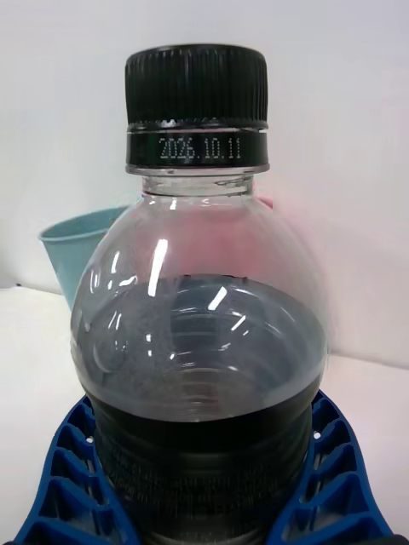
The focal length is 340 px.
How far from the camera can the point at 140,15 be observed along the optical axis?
40.4cm

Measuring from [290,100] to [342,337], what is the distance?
293 mm

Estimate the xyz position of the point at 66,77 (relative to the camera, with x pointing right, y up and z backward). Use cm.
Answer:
(-20.8, 30.7, -51.3)

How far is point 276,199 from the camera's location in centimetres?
40.6

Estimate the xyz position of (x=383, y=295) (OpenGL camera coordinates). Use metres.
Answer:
(0.209, -0.023, -0.383)

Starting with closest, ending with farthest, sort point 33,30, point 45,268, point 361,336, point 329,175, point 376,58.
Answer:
1. point 376,58
2. point 329,175
3. point 361,336
4. point 33,30
5. point 45,268

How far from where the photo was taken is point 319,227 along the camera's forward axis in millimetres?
391

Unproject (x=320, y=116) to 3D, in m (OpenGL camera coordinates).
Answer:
(0.124, 0.164, -0.343)

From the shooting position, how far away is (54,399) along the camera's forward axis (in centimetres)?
46.8

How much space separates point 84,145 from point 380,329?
1.705 ft

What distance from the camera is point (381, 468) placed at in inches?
11.62

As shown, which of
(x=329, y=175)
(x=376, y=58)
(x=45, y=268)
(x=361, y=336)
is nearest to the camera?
(x=376, y=58)

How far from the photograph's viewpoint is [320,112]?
0.342 metres

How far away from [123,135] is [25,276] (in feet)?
1.905

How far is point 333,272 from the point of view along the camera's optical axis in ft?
1.325

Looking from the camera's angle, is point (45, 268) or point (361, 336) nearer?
point (361, 336)

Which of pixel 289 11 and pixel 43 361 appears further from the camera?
pixel 43 361

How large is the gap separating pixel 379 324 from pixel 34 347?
0.574 meters

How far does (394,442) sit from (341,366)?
4.61 inches

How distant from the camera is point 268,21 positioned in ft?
1.093

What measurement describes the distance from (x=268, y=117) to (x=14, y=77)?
0.488 m

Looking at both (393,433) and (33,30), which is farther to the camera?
(33,30)

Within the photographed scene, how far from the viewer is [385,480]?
11.23 inches
